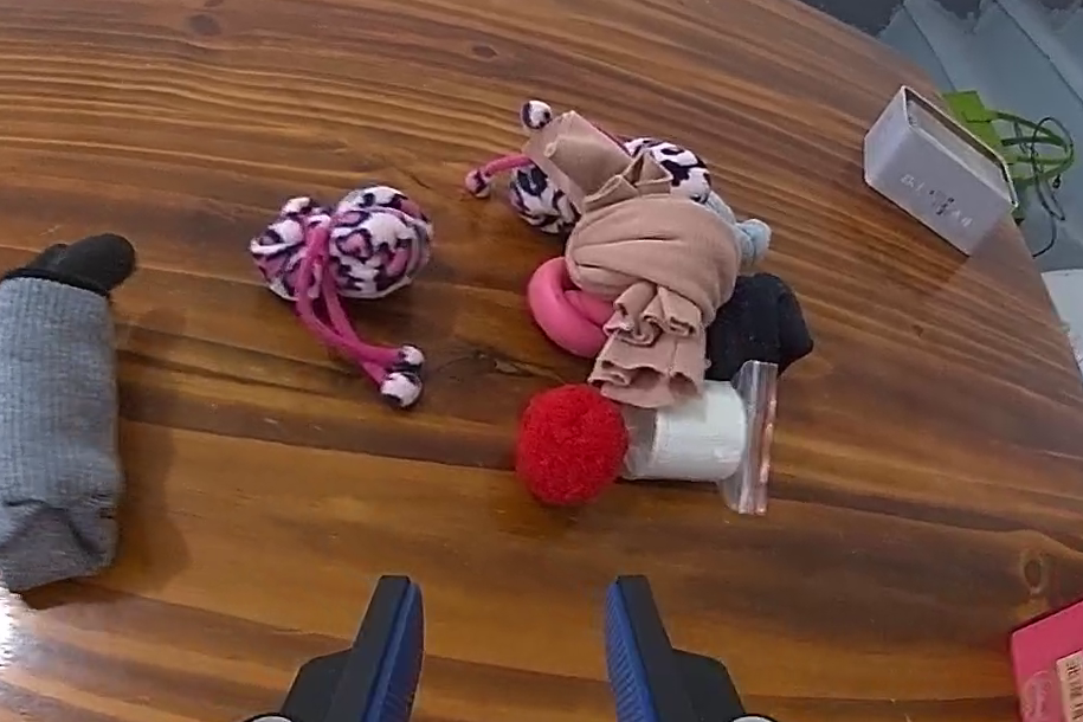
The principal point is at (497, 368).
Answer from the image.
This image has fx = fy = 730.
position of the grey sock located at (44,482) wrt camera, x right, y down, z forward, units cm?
(-13.2, 2.1, 17.4)
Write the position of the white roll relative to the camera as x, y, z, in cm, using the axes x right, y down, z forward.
(6.5, 1.1, 25.7)
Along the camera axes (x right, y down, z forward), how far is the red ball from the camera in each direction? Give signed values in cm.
(1.9, 1.2, 23.9)
